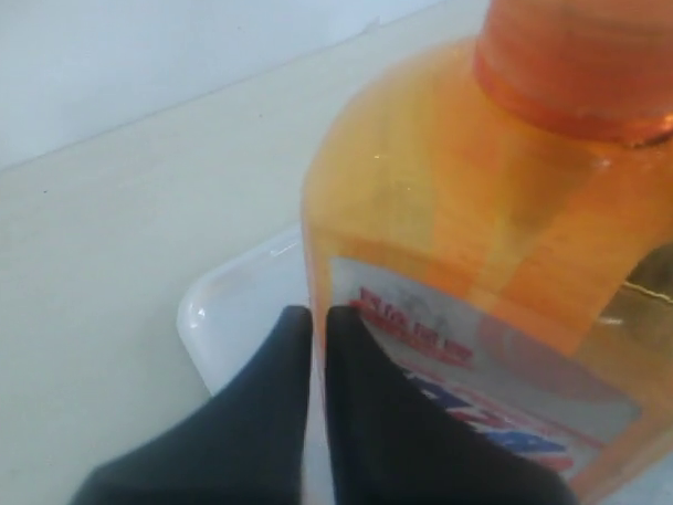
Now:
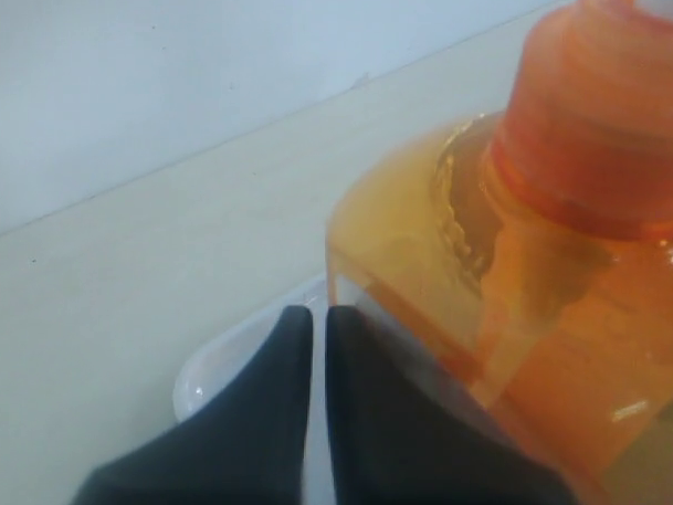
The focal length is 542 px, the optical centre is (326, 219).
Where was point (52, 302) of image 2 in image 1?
[60, 230]
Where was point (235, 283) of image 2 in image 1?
[238, 219]
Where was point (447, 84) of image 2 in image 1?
[458, 31]
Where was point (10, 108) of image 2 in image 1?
[18, 38]
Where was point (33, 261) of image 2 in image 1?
[42, 192]
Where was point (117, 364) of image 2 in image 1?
[122, 289]
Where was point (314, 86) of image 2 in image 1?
[323, 30]
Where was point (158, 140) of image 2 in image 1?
[165, 78]
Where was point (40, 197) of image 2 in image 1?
[49, 130]
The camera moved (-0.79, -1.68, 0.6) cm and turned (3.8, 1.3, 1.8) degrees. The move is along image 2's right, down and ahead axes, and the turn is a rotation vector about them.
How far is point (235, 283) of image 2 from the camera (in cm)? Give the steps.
Same point in image 1: (238, 219)
Lens distortion: small
With the camera's turn undone = (238, 219) rotated by (-3.8, -1.3, -1.8) degrees = (226, 258)
Shift in y = 258 - 283 = -25 px
Pixels from centre = 258 - 219 = 39 px
Depth = (focal length × move down - pixels from centre × move ahead) / shift = (542 × (-1.68) - 39 × 0.6) / (-25) = (-910.56 - 23.4) / (-25) = -933.96 / (-25) = 37.4 cm
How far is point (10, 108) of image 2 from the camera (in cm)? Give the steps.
Same point in image 1: (18, 38)
Lens distortion: small
With the camera's turn undone = (18, 38) rotated by (-3.8, -1.3, -1.8) degrees = (3, 85)
Shift in y = 85 - 108 = -23 px
Pixels from centre = 85 - 219 = -134 px
Depth = (focal length × move down - pixels from centre × move ahead) / shift = (542 × (-1.68) - (-134) × 0.6) / (-23) = (-910.56 - (-80.4)) / (-23) = -830.16 / (-23) = 36.1 cm
